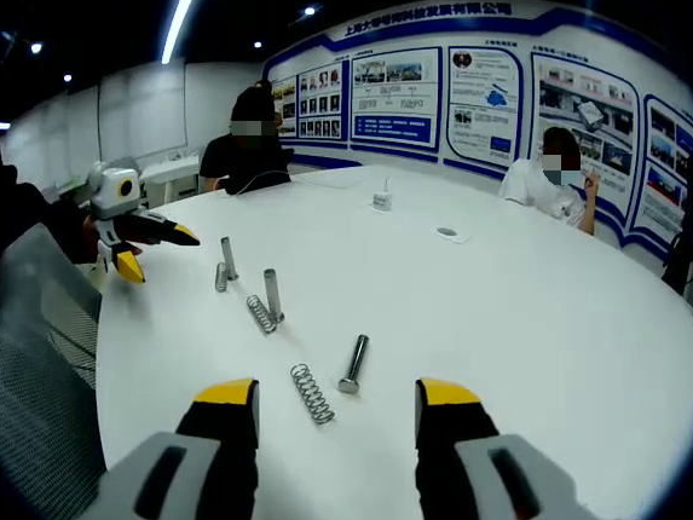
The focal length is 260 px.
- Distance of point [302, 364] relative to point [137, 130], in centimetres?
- Approximately 459.1 centimetres.
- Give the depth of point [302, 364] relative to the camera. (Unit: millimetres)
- Approximately 200 millimetres.
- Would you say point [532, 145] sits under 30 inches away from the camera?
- No.
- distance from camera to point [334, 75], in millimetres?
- Approximately 2589 millimetres.
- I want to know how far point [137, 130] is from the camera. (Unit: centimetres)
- Approximately 261.2 centimetres.
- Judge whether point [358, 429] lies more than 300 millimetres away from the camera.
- No.
